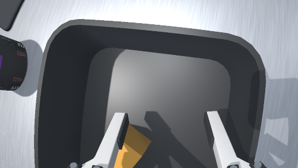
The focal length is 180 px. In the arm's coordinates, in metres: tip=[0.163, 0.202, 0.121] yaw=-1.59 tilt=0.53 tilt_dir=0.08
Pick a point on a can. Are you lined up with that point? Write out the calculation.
Can: at (4, 62)
Going straight down, the gripper lands at: (169, 112)
Offset right in the picture ≈ -0.194 m
Offset up in the picture ≈ 0.048 m
Picture right, in the arm's axes = (cos(yaw), sin(yaw)) = (cos(-1.59), sin(-1.59)) = (-0.019, -1.000)
Picture up, in the arm's axes = (-sin(yaw), cos(yaw)) = (1.000, -0.019)
Move = offset right * picture right + offset up * picture up = -0.194 * (-0.019, -1.000) + 0.048 * (1.000, -0.019) = (0.052, 0.193) m
Target = tip + move = (0.163, 0.202) + (0.052, 0.193) = (0.215, 0.395) m
Distance to move = sqrt(0.052^2 + 0.193^2) = 0.200 m
Lined up (within 0.02 m)? 0.200 >= 0.02, so no
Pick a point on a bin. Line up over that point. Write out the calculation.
Bin: at (154, 100)
Going straight down, the gripper lands at: (169, 112)
Offset right in the picture ≈ -0.015 m
Offset up in the picture ≈ 0.013 m
Picture right, in the arm's axes = (cos(yaw), sin(yaw)) = (cos(-1.59), sin(-1.59)) = (-0.019, -1.000)
Picture up, in the arm's axes = (-sin(yaw), cos(yaw)) = (1.000, -0.019)
Move = offset right * picture right + offset up * picture up = -0.015 * (-0.019, -1.000) + 0.013 * (1.000, -0.019) = (0.013, 0.015) m
Target = tip + move = (0.163, 0.202) + (0.013, 0.015) = (0.176, 0.217) m
Distance to move = sqrt(0.013^2 + 0.015^2) = 0.01985 m
Lined up to begin with (within 0.02 m)? 0.01985 < 0.02, so yes
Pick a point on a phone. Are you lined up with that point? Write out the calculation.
Phone: at (4, 3)
Going straight down, the gripper lands at: (169, 112)
Offset right in the picture ≈ -0.288 m
Offset up in the picture ≈ 0.159 m
Picture right, in the arm's axes = (cos(yaw), sin(yaw)) = (cos(-1.59), sin(-1.59)) = (-0.019, -1.000)
Picture up, in the arm's axes = (-sin(yaw), cos(yaw)) = (1.000, -0.019)
Move = offset right * picture right + offset up * picture up = -0.288 * (-0.019, -1.000) + 0.159 * (1.000, -0.019) = (0.164, 0.285) m
Target = tip + move = (0.163, 0.202) + (0.164, 0.285) = (0.327, 0.487) m
Distance to move = sqrt(0.164^2 + 0.285^2) = 0.329 m
Lined up (within 0.02 m)? 0.329 >= 0.02, so no
